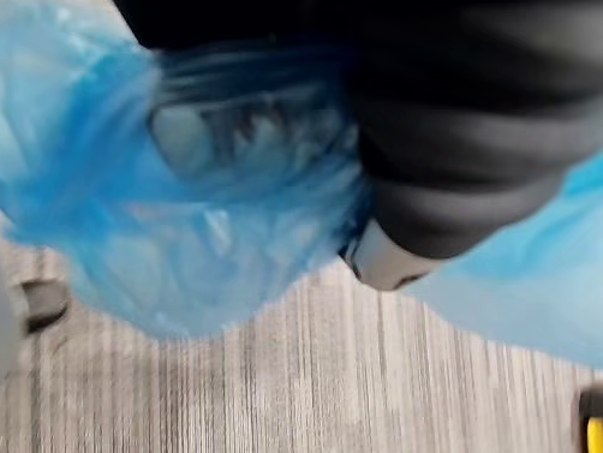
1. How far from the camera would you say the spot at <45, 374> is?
45.4 cm
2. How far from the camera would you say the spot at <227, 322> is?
11.2 cm
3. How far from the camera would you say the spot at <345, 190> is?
8.8 cm
